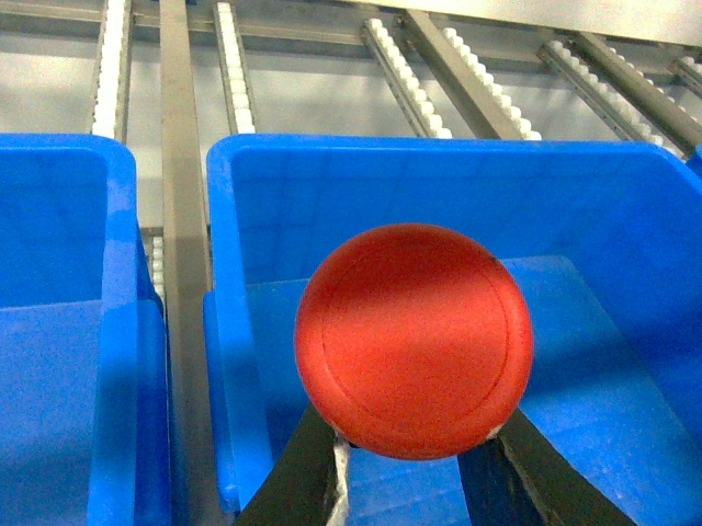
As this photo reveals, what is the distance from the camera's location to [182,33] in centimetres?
67.4

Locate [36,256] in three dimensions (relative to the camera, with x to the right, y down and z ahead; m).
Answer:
(-0.232, -0.012, 0.312)

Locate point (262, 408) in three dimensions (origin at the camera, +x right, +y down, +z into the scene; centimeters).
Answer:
(-4.3, 5.7, 18.8)

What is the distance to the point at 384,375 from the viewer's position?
6.4 centimetres

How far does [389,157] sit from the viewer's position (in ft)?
1.080

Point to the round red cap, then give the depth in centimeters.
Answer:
[415,341], 6.6 centimeters

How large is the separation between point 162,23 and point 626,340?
2.557 feet

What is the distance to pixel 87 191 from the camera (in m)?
0.277

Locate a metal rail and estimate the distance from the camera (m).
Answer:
[180,274], 0.403 m

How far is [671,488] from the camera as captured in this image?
397 millimetres

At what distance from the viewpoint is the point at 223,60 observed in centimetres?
70.7

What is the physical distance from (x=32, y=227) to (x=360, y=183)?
0.738ft

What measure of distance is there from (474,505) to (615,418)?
1.393ft

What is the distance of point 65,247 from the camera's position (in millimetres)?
311

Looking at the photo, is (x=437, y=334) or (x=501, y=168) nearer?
(x=437, y=334)

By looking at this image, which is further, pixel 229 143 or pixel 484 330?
pixel 229 143

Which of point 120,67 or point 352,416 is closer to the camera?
point 352,416

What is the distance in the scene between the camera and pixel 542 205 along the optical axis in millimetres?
445

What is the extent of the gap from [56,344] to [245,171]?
0.206m
